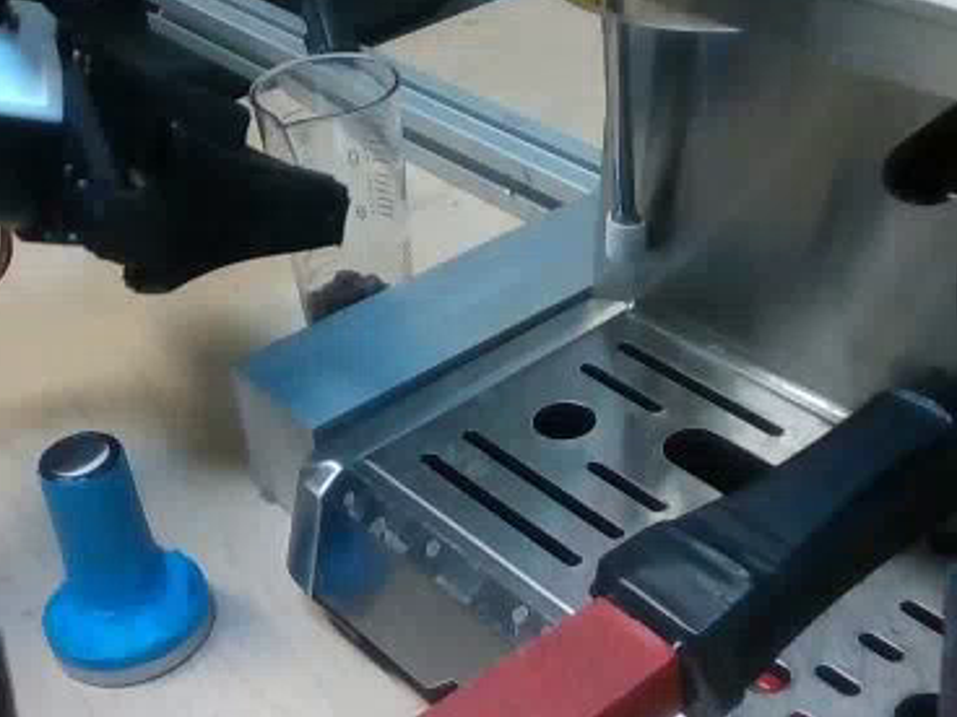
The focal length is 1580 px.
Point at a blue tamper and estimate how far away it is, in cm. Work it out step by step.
Pixel: (131, 611)
Endpoints: (39, 472), (165, 672)
Size in pixels = sqrt((165 - 39)^2 + (672 - 472)^2) = 236 px
True size: about 7.3 cm
Depth = focal length * true size / size in pixels = 1580 * 7.3 / 236 = 48.9 cm
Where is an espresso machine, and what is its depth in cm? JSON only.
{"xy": [898, 292], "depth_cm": 42.3}
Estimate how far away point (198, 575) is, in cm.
49.5
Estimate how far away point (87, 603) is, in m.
0.475
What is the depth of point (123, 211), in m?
0.455
